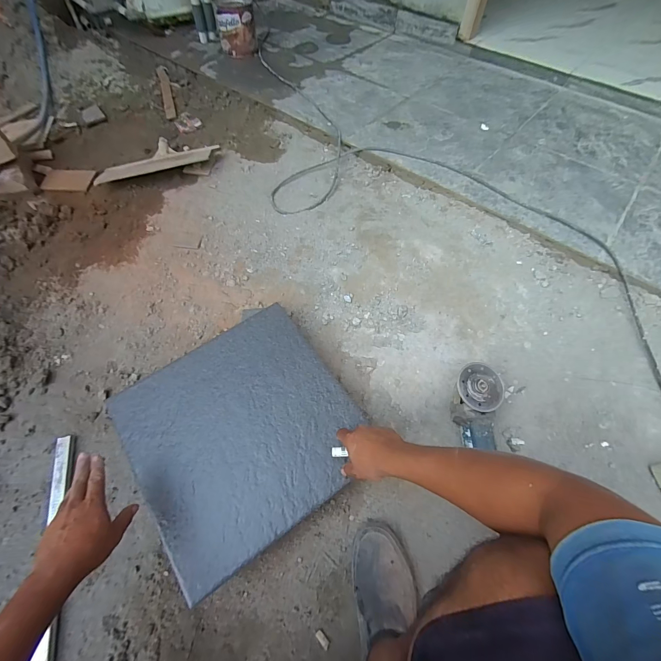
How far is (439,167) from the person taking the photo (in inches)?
40.35

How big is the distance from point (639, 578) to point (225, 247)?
993 mm

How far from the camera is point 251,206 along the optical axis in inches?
40.62

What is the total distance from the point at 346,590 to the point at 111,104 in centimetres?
178.0

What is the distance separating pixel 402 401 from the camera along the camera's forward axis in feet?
2.403

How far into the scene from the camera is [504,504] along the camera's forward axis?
31.2cm

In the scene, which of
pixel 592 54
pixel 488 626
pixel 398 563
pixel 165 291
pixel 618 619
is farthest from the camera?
pixel 592 54

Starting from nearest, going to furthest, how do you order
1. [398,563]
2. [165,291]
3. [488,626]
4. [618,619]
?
1. [618,619]
2. [488,626]
3. [398,563]
4. [165,291]

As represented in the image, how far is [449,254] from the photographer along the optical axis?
89.1 cm

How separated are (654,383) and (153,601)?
42.59 inches

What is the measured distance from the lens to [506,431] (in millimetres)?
706

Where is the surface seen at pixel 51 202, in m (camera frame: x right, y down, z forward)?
(-0.876, -0.402, 1.046)

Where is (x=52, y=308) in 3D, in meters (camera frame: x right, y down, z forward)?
(-0.720, -0.057, 0.865)

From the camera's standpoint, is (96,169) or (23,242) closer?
(23,242)

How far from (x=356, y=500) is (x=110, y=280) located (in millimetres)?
852

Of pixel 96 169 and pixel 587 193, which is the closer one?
pixel 587 193

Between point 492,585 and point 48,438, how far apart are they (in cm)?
89.0

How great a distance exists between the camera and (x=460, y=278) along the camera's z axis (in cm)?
86.0

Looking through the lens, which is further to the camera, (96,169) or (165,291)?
(96,169)

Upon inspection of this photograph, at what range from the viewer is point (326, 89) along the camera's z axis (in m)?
1.311

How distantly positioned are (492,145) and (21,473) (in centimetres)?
155.6

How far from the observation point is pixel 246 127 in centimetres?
125.6

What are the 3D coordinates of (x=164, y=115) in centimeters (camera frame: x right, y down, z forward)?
(-64.9, -83.9, 129.9)
